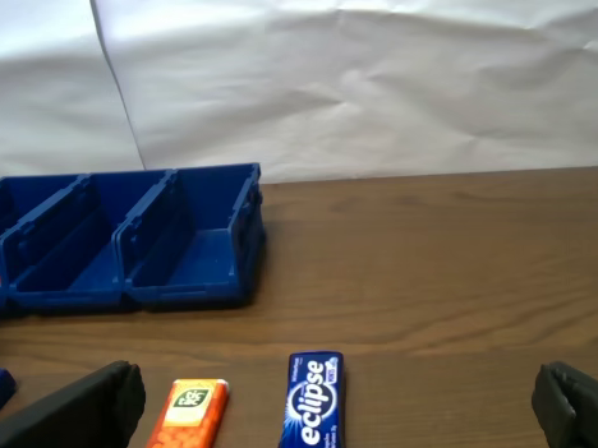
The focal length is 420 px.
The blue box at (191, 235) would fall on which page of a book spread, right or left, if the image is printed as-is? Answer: left
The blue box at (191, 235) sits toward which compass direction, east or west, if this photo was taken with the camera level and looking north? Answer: west
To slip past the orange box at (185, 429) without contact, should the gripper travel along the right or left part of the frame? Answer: right
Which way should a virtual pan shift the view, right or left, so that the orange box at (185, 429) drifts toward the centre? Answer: left
